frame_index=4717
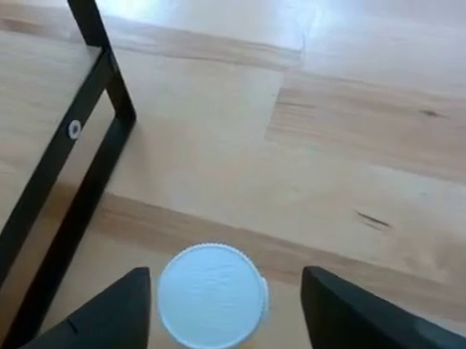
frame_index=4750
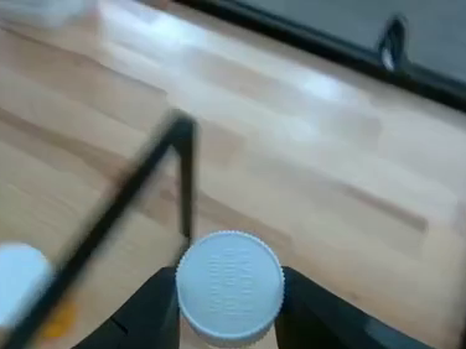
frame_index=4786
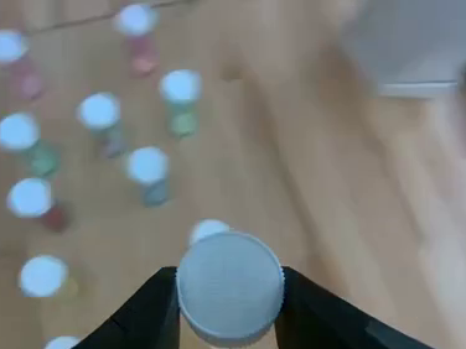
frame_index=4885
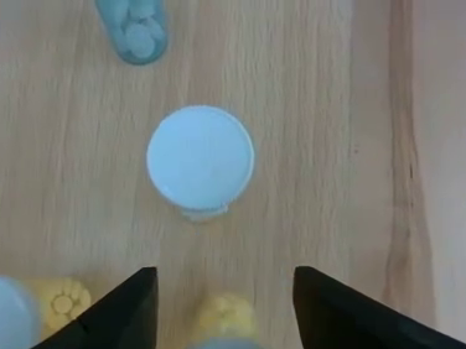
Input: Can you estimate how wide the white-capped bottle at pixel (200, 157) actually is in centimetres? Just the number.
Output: 2.6
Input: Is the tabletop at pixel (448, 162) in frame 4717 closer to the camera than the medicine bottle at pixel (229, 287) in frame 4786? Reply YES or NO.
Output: NO.
